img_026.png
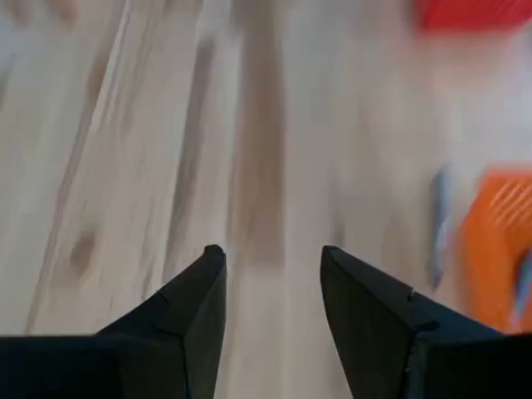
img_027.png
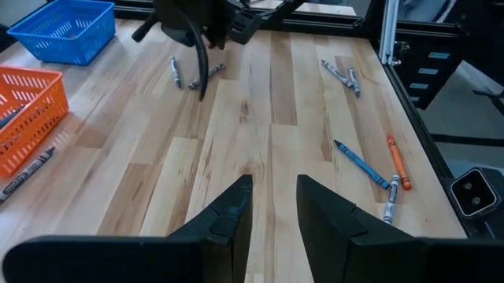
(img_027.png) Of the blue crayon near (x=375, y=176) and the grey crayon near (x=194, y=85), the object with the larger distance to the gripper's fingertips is the grey crayon.
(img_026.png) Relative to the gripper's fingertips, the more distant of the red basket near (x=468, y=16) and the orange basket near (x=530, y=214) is the red basket.
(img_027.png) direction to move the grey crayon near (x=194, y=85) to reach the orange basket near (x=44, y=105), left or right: left
